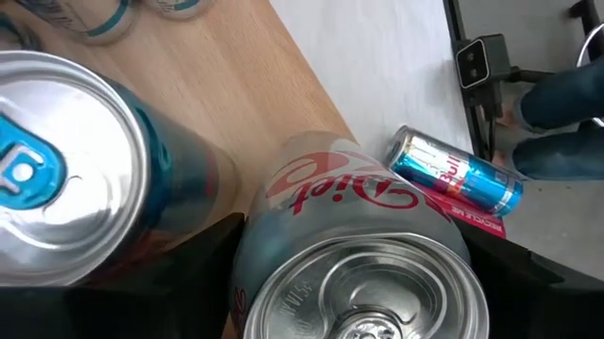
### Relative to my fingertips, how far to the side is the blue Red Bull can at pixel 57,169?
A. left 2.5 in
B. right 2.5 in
A

